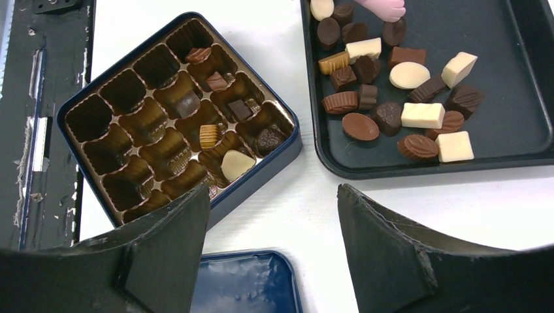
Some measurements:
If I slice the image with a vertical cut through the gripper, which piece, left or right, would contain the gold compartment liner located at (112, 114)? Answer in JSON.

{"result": "left"}

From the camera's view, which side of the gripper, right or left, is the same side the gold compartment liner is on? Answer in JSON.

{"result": "left"}

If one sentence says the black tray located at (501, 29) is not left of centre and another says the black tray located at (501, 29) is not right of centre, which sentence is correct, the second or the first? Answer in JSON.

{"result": "the first"}

